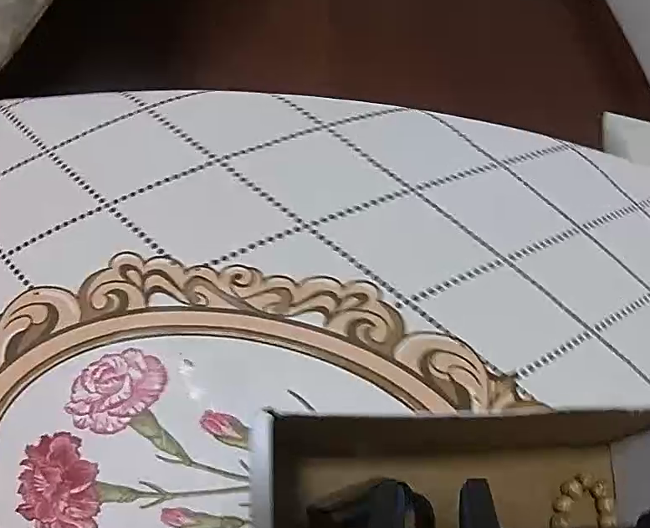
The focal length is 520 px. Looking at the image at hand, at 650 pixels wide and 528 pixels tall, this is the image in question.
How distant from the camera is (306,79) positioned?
0.953 metres

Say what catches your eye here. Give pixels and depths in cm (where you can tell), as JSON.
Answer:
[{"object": "white diamond-patterned tabletop", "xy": [340, 211], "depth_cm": 26.9}, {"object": "open brown cardboard box", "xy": [482, 433]}, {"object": "tan wooden bead bracelet", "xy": [582, 504]}]

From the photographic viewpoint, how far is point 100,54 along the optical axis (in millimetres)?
932

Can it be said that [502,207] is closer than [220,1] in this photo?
Yes

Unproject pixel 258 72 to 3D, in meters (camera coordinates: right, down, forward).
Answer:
(-0.140, -0.372, 0.947)

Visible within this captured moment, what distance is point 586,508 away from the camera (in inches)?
8.11

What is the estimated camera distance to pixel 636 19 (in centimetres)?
105.9

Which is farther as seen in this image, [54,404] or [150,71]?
[150,71]

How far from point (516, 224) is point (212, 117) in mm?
187

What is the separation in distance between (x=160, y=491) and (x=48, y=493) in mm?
55

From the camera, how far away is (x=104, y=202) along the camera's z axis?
0.257 metres

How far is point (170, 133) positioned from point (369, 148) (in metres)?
0.115

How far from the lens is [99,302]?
0.762 feet

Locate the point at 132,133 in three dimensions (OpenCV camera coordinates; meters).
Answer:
(-0.113, -0.078, 0.279)

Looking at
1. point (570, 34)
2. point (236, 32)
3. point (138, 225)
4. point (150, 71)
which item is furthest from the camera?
point (570, 34)

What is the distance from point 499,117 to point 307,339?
0.896m

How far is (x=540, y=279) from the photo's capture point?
266mm

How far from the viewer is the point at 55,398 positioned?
0.209m
